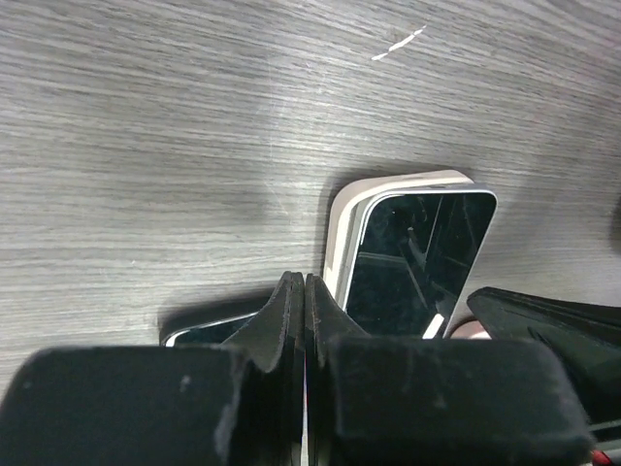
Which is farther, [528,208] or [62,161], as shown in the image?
[528,208]

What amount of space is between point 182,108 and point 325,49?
54 mm

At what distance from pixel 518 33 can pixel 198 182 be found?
5.74 inches

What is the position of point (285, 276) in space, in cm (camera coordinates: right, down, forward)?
(-0.9, 1.4, 13.4)

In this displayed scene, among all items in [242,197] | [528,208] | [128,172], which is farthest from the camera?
[528,208]

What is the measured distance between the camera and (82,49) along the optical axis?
0.11m

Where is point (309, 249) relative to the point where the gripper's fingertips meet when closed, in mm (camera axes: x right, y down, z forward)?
(2, -11, 34)

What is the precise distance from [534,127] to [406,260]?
0.09 metres

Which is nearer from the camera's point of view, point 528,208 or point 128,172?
point 128,172

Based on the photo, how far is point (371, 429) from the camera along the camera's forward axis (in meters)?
0.03

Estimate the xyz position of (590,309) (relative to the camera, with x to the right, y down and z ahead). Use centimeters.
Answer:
(14.3, 3.8, 19.2)

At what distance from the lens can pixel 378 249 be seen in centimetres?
17.7

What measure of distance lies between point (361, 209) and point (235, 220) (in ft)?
0.18

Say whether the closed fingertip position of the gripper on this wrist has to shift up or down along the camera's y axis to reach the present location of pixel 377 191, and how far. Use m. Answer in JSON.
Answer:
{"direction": "up", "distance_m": 0.037}

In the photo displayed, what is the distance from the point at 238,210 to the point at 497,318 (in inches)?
6.23

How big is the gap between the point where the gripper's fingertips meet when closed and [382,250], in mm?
48

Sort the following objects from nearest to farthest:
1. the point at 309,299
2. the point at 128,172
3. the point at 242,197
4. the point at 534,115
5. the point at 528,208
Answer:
the point at 309,299
the point at 128,172
the point at 242,197
the point at 534,115
the point at 528,208

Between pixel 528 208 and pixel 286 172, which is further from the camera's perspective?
pixel 528 208

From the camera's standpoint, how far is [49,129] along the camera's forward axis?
0.390 ft

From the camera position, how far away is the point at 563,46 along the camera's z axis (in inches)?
6.66

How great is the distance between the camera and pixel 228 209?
0.16 meters

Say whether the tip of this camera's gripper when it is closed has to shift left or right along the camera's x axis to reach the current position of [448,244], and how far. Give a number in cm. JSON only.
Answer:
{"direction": "right", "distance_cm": 7.2}

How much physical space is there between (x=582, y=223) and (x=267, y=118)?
233mm

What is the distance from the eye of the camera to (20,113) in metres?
0.11

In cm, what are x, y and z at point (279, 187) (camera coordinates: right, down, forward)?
(-1.3, -2.0, 16.0)

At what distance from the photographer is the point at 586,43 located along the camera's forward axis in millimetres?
173

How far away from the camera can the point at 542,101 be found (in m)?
0.18
